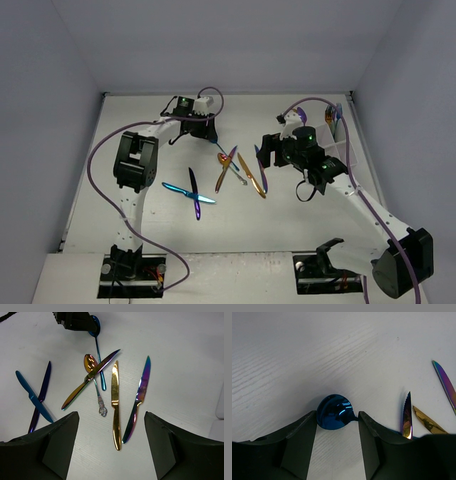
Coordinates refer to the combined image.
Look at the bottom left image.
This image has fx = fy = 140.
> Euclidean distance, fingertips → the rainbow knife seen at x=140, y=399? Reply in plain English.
From the end effector fingertips to the rainbow knife seen at x=140, y=399 it is 0.186 m.
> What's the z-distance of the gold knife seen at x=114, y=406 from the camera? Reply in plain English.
Relative to the camera, the gold knife seen at x=114, y=406 sits at a depth of 0.331 m.
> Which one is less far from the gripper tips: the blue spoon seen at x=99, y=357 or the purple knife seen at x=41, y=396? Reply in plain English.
Of the blue spoon seen at x=99, y=357 and the purple knife seen at x=41, y=396, the one closer to the gripper's fingertips is the blue spoon.
